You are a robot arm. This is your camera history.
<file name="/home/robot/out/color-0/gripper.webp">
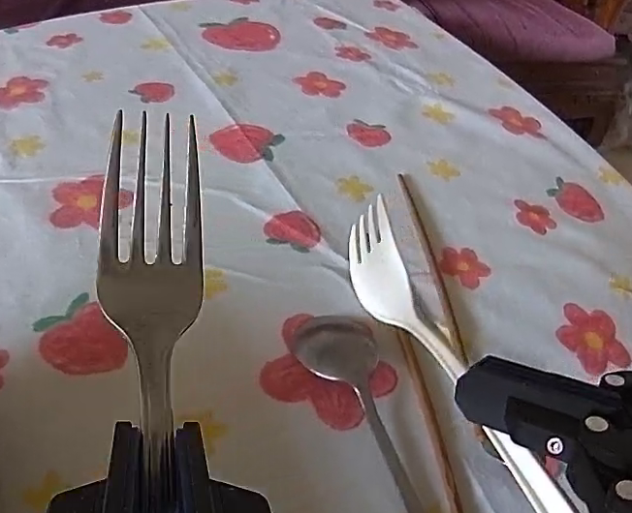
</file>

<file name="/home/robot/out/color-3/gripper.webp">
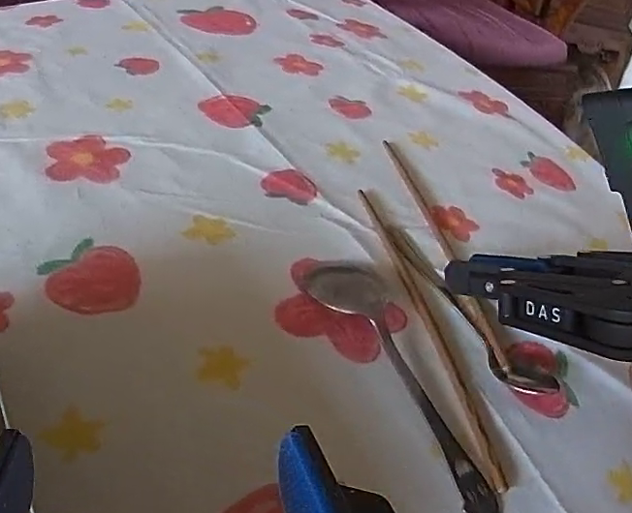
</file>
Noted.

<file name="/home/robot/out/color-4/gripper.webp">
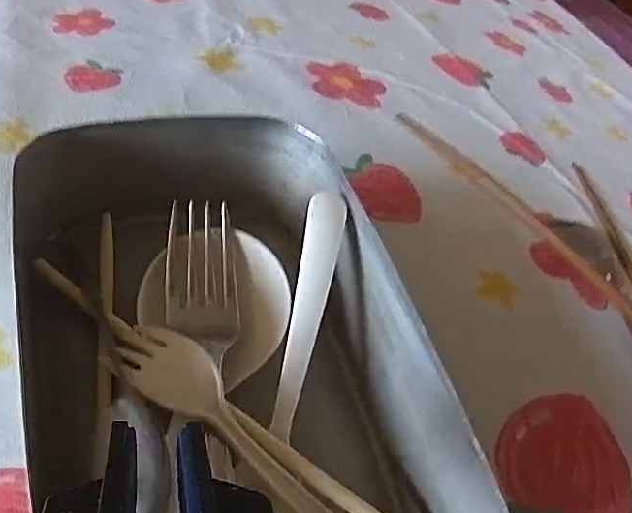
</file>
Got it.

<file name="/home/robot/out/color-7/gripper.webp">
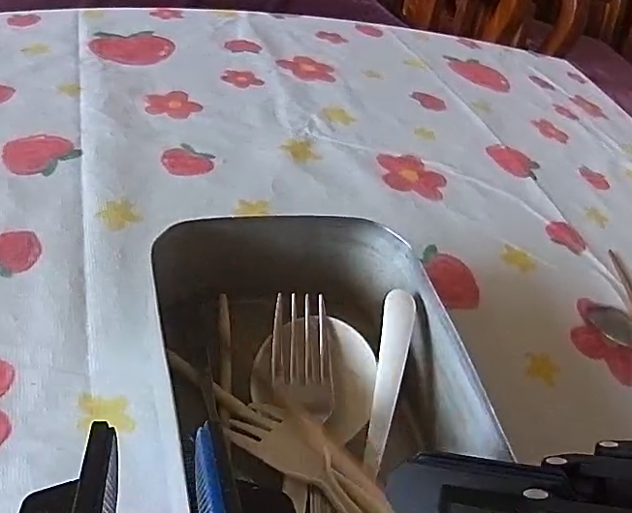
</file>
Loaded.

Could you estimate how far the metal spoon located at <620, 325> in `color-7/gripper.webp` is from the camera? Close to 14.6 inches.
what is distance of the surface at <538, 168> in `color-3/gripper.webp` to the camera About 19.1 inches from the camera.
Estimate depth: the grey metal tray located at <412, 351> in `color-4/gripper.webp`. Estimated at 7.4 inches.
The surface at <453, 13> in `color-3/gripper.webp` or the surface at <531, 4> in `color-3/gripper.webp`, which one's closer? It looks like the surface at <453, 13> in `color-3/gripper.webp` is nearer.
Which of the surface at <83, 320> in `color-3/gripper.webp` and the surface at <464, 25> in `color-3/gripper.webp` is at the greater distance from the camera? The surface at <464, 25> in `color-3/gripper.webp`, by depth.
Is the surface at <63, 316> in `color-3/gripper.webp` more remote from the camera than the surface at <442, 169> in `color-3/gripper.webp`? No.
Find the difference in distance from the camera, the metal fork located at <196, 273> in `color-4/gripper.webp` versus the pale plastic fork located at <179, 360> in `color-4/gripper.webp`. The metal fork located at <196, 273> in `color-4/gripper.webp` is farther by 1.3 inches.
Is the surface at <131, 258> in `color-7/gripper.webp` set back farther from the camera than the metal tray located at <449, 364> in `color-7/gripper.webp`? Yes.
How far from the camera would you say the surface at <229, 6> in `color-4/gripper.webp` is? I'd estimate 17.1 inches.
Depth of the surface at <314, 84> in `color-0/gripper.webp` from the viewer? Around 19.9 inches.
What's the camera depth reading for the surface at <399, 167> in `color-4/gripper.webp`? Around 13.3 inches.
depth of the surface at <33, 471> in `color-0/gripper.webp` Somewhere near 9.1 inches.
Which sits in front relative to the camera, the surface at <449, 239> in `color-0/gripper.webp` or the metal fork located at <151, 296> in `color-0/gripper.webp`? Pretty sure it's the metal fork located at <151, 296> in `color-0/gripper.webp`.
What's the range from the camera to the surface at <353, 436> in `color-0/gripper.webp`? 10.9 inches.
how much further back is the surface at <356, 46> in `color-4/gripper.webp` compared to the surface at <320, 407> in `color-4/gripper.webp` Close to 8.6 inches.
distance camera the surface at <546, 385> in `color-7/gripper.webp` Roughly 12.3 inches.
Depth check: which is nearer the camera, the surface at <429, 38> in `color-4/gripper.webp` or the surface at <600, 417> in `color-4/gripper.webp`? The surface at <600, 417> in `color-4/gripper.webp` is closer.
